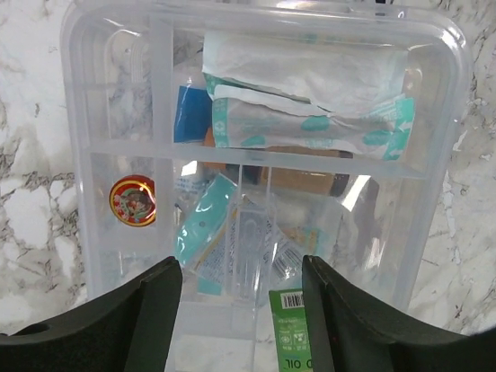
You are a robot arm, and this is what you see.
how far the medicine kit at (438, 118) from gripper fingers 102mm
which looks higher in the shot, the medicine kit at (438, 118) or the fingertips the medicine kit at (438, 118)
